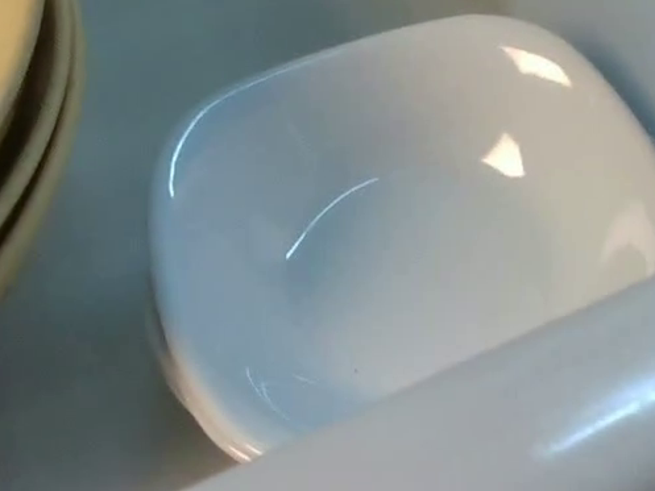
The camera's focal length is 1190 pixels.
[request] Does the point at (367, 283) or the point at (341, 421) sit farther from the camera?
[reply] point at (367, 283)
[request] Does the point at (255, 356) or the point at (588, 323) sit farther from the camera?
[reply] point at (255, 356)
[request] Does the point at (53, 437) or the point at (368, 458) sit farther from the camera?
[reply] point at (53, 437)
